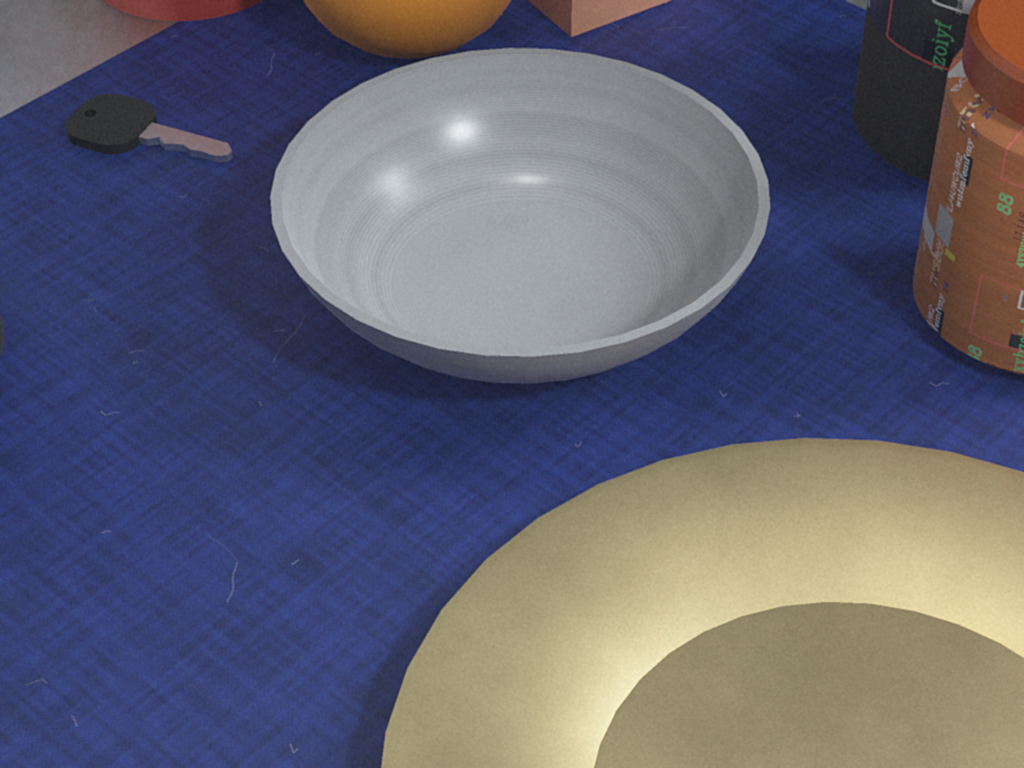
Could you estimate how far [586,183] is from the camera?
597mm

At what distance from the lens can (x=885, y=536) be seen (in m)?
0.491

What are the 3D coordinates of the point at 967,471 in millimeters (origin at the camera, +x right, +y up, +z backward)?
(113, -22, -502)

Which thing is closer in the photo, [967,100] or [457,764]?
[457,764]

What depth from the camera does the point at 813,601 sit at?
484 millimetres

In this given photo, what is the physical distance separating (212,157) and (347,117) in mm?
59

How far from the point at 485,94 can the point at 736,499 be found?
0.166 meters

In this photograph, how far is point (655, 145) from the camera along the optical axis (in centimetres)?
58.9

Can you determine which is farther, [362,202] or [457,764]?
[362,202]

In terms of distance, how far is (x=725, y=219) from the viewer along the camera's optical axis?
1.844 ft

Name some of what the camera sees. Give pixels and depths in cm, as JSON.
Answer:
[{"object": "key", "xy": [134, 128], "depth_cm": 62.6}]

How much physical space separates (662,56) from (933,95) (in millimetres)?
104

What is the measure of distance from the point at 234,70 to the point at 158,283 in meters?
0.107

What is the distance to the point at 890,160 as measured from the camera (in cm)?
61.6

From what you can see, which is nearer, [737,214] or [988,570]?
[988,570]

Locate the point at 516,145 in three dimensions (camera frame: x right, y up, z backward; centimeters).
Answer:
(0.1, 7.1, -60.1)

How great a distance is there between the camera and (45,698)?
469mm

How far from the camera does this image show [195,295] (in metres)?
0.574
